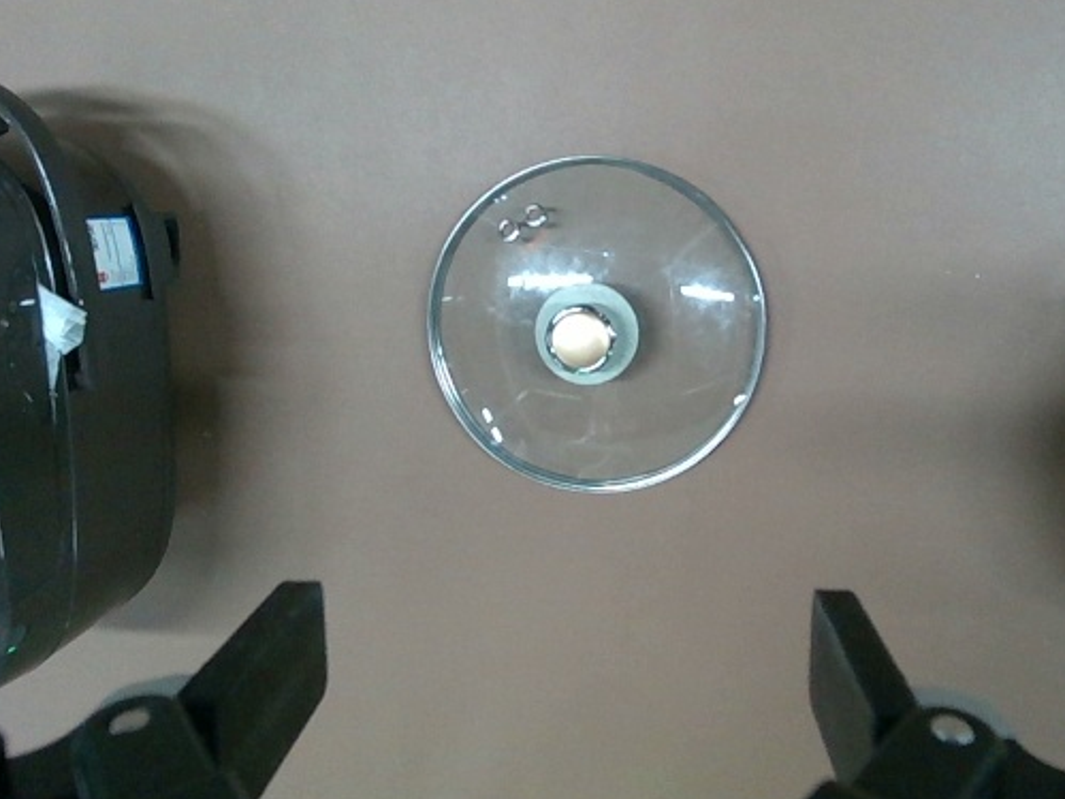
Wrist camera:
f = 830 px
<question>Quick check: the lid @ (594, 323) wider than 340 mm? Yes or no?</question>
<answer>No.</answer>
